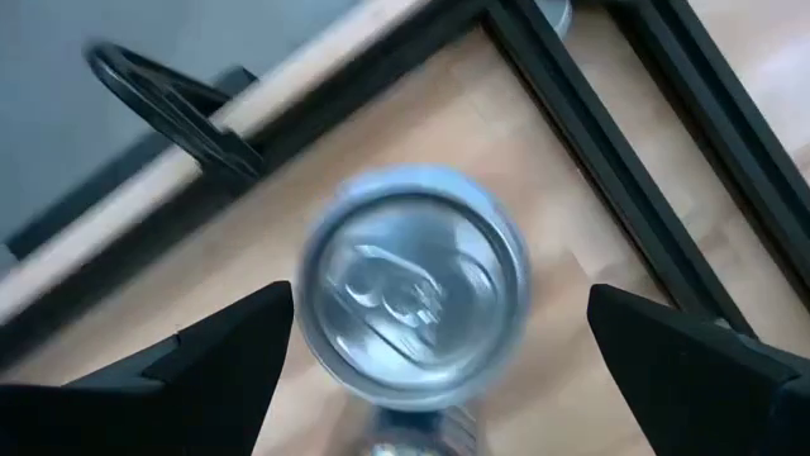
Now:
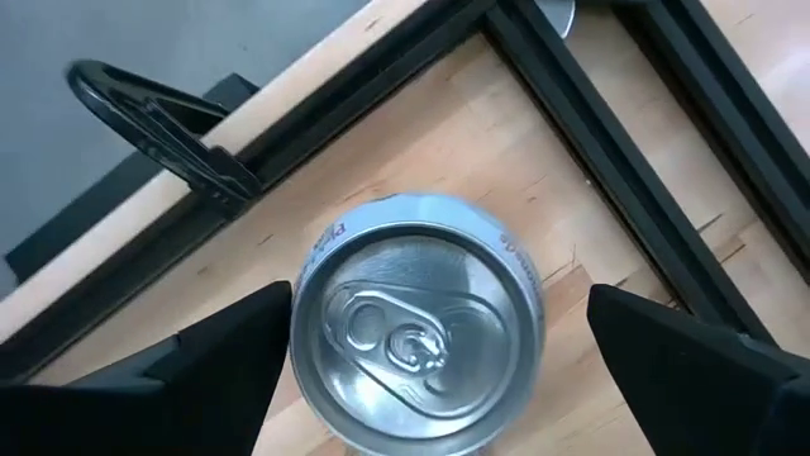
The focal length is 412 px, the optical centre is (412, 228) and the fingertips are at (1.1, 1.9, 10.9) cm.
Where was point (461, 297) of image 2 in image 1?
[453, 256]
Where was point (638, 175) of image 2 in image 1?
[627, 167]
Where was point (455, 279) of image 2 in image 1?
[448, 239]
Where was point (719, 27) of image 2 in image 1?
[704, 27]
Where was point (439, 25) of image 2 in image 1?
[441, 17]
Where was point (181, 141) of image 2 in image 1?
[192, 121]
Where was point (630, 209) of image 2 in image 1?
[619, 200]
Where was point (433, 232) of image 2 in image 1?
[428, 195]
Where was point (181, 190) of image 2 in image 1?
[188, 168]
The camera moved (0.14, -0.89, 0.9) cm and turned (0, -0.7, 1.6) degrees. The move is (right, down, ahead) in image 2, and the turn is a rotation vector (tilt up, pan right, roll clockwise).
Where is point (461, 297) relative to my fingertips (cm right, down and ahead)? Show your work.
Match in image 1: (453, 256)
Lens distortion: small
Corrected for the turn = (453, 256) rotated by (0, 0.7, -1.6) degrees = (459, 255)
Parallax in y = 255 - 297 = -42 px
Pixels from centre = 255 - 228 = 27 px
Depth = (focal length * move down - pixels from centre * move ahead) / parallax = (412 * (-0.89) - 27 * 0.9) / (-42) = (-366.68 - 24.3) / (-42) = -390.98 / (-42) = 9.3 cm
Right of the camera = (x - centre x) * depth / focal length = (461 - 412) * 9.3 / 412 = 1.1 cm
Down from the camera = (y - centre y) * depth / focal length = (297 - 228) * 9.3 / 412 = 1.6 cm
From the fingertips = (right, down, depth) - fingertips = (1.1, 1.6, 9.3) - (1.1, 1.9, 10.9) = (0.0, -0.3, -1.6) cm
Would closing now pinch that exact spot? yes
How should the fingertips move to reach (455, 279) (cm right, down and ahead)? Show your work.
Match in image 1: (448, 239)
Lens distortion: small
Corrected for the turn = (448, 239) rotated by (0, 0.7, -1.6) degrees = (453, 238)
Parallax in y = 238 - 279 = -41 px
Pixels from centre = 238 - 228 = 10 px
Depth = (focal length * move down - pixels from centre * move ahead) / parallax = (412 * (-0.89) - 10 * 0.9) / (-41) = (-366.68 - 9) / (-41) = -375.68 / (-41) = 9.2 cm
Right of the camera = (x - centre x) * depth / focal length = (455 - 412) * 9.2 / 412 = 1.0 cm
Down from the camera = (y - centre y) * depth / focal length = (279 - 228) * 9.2 / 412 = 1.1 cm
From the fingertips = (right, down, depth) - fingertips = (1.0, 1.1, 9.2) - (1.1, 1.9, 10.9) = (-0.1, -0.8, -1.7) cm
Would closing now pinch that exact spot? maybe
